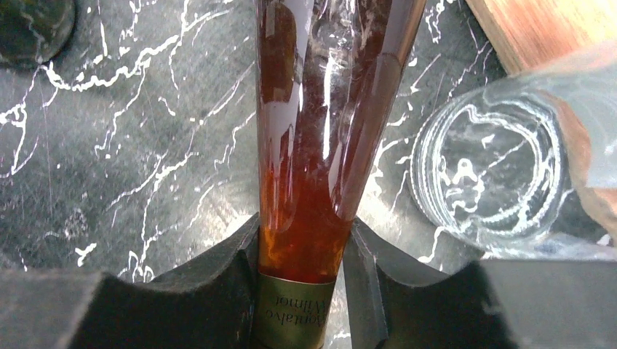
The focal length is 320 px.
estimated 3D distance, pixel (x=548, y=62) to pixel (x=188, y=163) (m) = 0.22
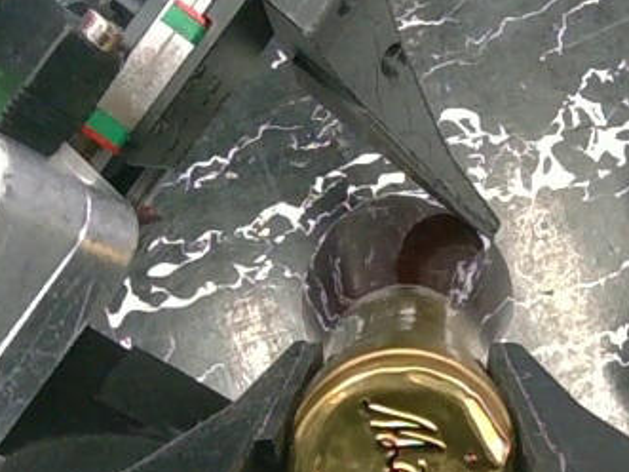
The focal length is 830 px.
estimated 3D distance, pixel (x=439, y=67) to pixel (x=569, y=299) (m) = 0.14
